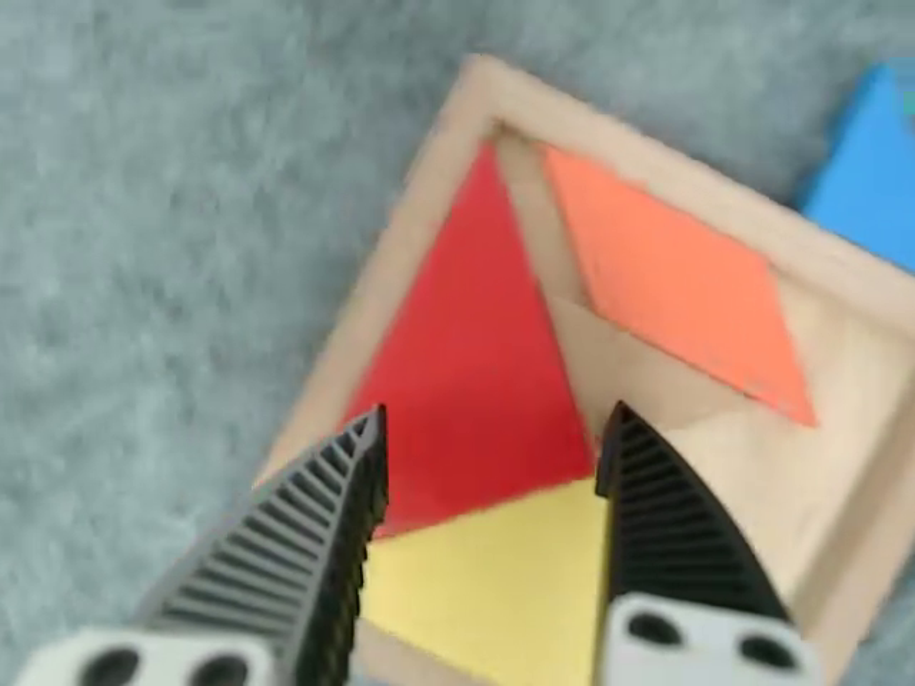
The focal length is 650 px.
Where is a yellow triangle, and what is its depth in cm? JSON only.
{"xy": [486, 586], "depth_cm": 12.5}
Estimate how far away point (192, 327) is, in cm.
12.3
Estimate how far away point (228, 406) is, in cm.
12.6
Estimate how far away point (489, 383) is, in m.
0.119
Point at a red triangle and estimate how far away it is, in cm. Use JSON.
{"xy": [465, 372], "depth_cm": 11.9}
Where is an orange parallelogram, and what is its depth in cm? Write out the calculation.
Position in the image: (672, 286)
Opposite edges: (649, 342), (710, 229)
Size in pixels = √((710 − 649)² + (342 − 229)²) = 128 px
Actual size ≈ 2.3 cm
Depth = focal length × actual size ÷ size in pixels = 650 × 2.3 ÷ 128 = 11.7 cm
